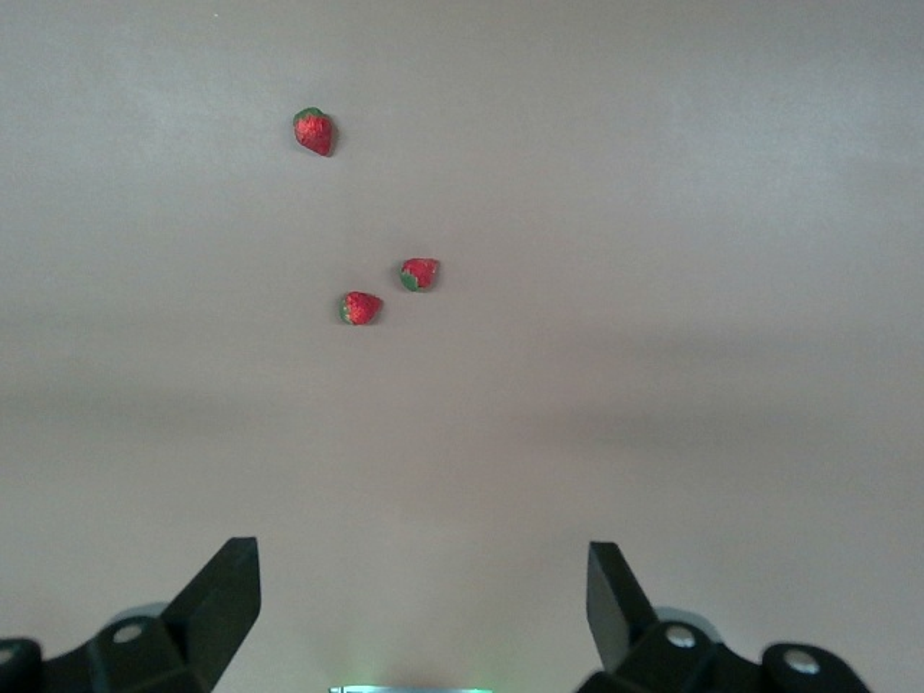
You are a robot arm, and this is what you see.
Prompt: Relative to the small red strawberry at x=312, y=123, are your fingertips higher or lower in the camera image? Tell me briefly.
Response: The fingertips are lower in the camera image.

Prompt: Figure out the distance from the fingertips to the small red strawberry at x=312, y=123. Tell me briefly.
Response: 42 cm from the fingertips.

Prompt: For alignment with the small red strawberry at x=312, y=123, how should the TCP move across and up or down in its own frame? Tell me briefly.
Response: Move 12 cm to the left and 22 cm up.

